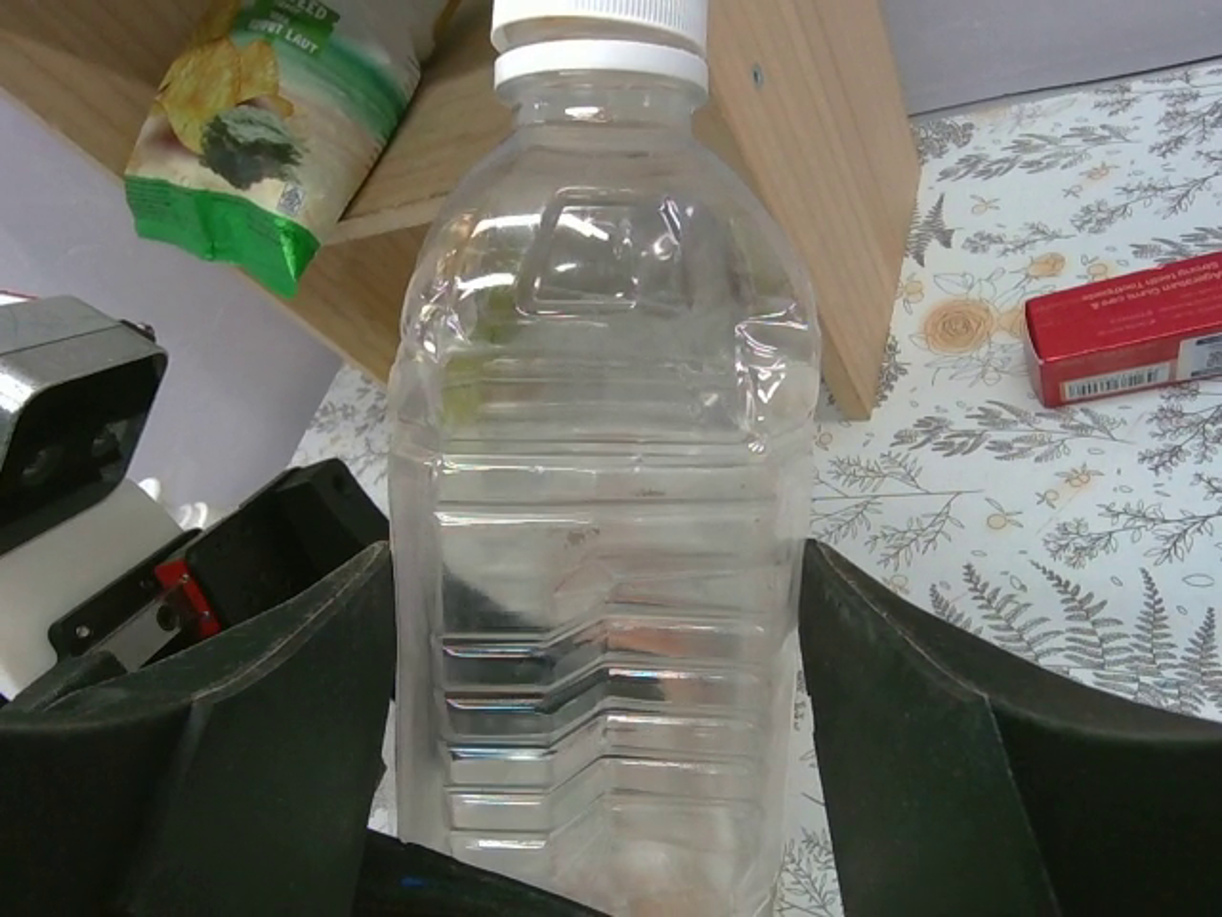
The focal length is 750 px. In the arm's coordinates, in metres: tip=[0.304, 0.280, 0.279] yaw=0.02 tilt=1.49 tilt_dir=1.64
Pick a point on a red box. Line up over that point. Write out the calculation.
Red box: pixel (1142, 329)
Going straight down, the gripper lands at: (604, 563)
Error right in the picture ≈ 0.150 m
Error up in the picture ≈ 0.171 m
Picture right, in the arm's axes = (cos(yaw), sin(yaw)) = (cos(0.02), sin(0.02)) = (1.000, 0.020)
Picture up, in the arm's axes = (-sin(yaw), cos(yaw)) = (-0.020, 1.000)
Move = error right × picture right + error up × picture up = 0.150 × (1.000, 0.020) + 0.171 × (-0.020, 1.000) = (0.147, 0.174) m
New position = tip + move = (0.304, 0.280) + (0.147, 0.174) = (0.451, 0.454) m
Distance to move = √(0.147² + 0.174²) = 0.228 m
Lined up before the move (within 0.02 m)? 0.228 ≥ 0.02, so no
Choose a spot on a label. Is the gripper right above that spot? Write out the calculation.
Label: pixel (1127, 381)
Going straight down, the gripper lands at: (604, 563)
Error right in the picture ≈ 0.142 m
Error up in the picture ≈ 0.168 m
Picture right, in the arm's axes = (cos(yaw), sin(yaw)) = (cos(0.02), sin(0.02)) = (1.000, 0.020)
Picture up, in the arm's axes = (-sin(yaw), cos(yaw)) = (-0.020, 1.000)
Move = error right × picture right + error up × picture up = 0.142 × (1.000, 0.020) + 0.168 × (-0.020, 1.000) = (0.139, 0.171) m
New position = tip + move = (0.304, 0.280) + (0.139, 0.171) = (0.443, 0.451) m
Distance to move = √(0.139² + 0.171²) = 0.220 m
Lined up (within 0.02 m)? 0.220 ≥ 0.02, so no
